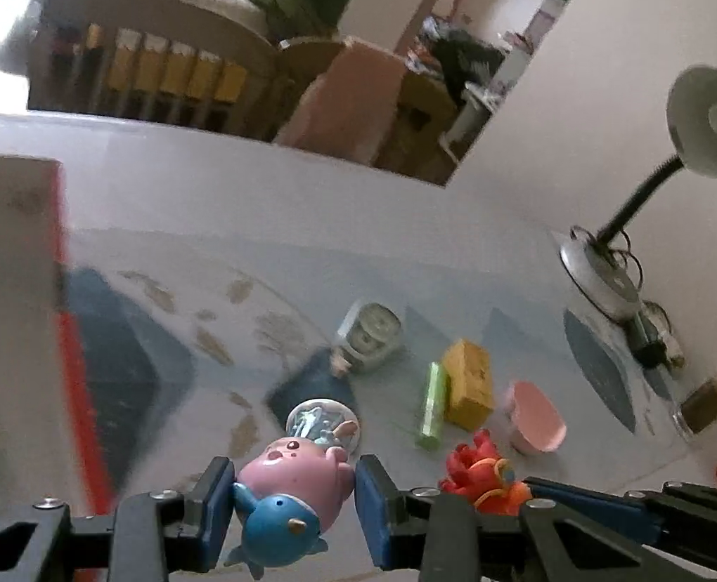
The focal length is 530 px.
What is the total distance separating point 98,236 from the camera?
0.373 m

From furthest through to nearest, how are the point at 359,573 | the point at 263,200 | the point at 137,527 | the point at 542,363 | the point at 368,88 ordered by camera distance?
the point at 368,88, the point at 542,363, the point at 263,200, the point at 359,573, the point at 137,527

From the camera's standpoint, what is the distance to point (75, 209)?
381 millimetres

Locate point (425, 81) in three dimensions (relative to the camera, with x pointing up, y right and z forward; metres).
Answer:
(0.472, 0.159, 1.116)

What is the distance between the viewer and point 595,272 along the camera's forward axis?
77.4 centimetres

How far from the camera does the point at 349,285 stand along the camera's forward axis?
0.481m

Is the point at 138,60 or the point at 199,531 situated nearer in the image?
the point at 199,531

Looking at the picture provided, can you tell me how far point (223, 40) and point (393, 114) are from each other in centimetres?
44.6

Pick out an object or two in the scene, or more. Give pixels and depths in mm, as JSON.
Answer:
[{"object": "black gooseneck desk lamp", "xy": [673, 171], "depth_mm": 707}, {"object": "grey counter", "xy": [300, 213], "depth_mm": 525}]

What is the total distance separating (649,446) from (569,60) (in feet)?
3.023

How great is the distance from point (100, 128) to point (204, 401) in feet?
1.064

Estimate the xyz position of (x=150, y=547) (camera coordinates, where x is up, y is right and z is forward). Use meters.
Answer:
(-0.043, -0.034, 0.076)

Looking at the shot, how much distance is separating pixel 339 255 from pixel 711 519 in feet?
1.323

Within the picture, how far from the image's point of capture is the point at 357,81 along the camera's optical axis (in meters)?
1.050

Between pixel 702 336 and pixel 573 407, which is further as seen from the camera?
pixel 702 336

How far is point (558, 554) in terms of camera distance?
7.6 centimetres

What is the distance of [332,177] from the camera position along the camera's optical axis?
609 mm

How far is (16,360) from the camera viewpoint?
0.265 metres
